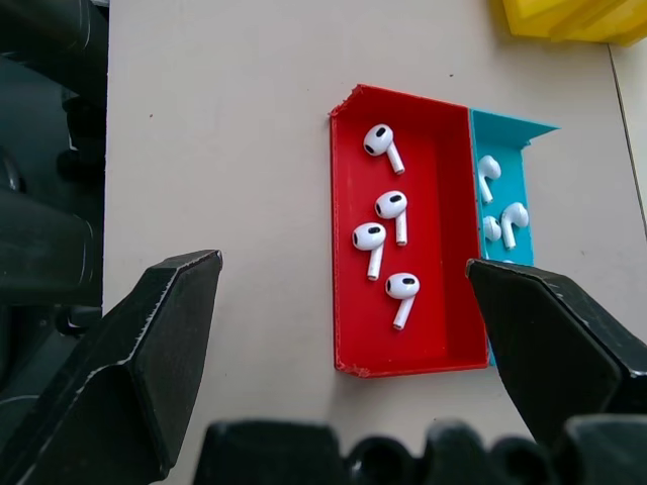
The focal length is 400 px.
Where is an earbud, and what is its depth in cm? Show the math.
Location: (378, 140)
Opposite edges: (371, 155), (396, 147)
Size in pixels = sqrt((396 - 371)^2 + (155 - 147)^2) = 26 px
True size ≈ 1.6 cm
Distance = focal length * true size / size in pixels = 400 * 1.6 / 26 = 24.6 cm
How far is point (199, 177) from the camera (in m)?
0.201
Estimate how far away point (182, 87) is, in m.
0.206
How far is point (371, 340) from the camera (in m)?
0.214
